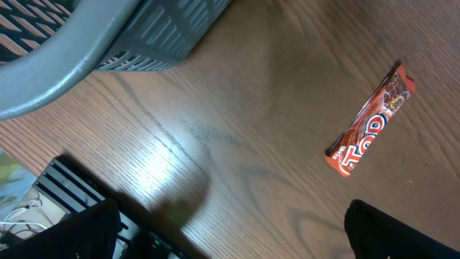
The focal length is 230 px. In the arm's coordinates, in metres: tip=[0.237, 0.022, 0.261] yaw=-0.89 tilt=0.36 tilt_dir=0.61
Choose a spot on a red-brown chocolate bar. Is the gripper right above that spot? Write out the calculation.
Red-brown chocolate bar: at (395, 90)
Spot straight below the gripper: (226, 133)
Error right in the image ≈ 0.253 m
Error up in the image ≈ 0.071 m
Image right, in the arm's axes = (cos(yaw), sin(yaw)) = (cos(-0.89), sin(-0.89)) = (0.629, -0.777)
Image up, in the arm's axes = (-sin(yaw), cos(yaw)) = (0.777, 0.629)
Move = error right · image right + error up · image up = 0.253 · (0.629, -0.777) + 0.071 · (0.777, 0.629) = (0.214, -0.152) m
Goal = tip + move = (0.237, 0.022) + (0.214, -0.152) = (0.451, -0.130) m
Distance to move = √(0.214² + (-0.152)²) = 0.262 m
Lined up (within 0.02 m)? 0.262 ≥ 0.02, so no
